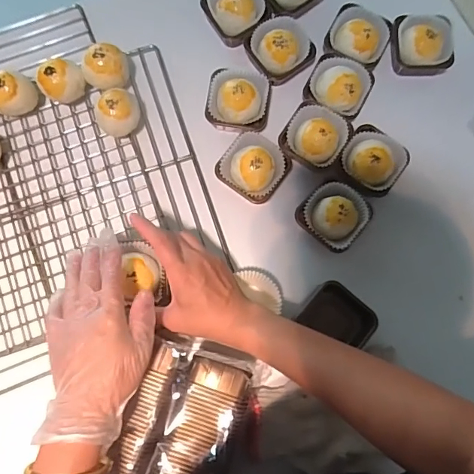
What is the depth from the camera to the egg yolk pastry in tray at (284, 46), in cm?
53.8
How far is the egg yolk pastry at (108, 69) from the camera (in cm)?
51.3
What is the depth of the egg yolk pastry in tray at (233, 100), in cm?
52.9
